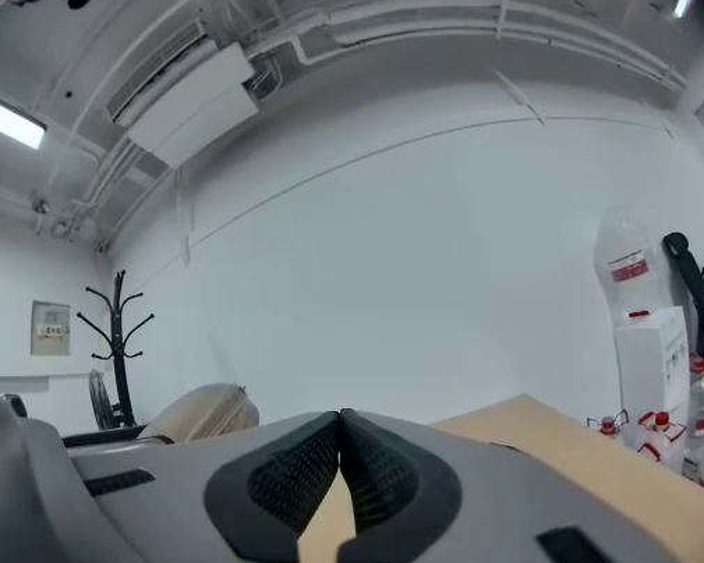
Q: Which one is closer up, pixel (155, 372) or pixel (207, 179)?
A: pixel (155, 372)
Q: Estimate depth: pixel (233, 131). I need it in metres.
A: 1.66 m
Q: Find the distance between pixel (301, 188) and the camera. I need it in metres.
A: 1.27 m
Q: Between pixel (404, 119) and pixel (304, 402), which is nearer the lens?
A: pixel (304, 402)
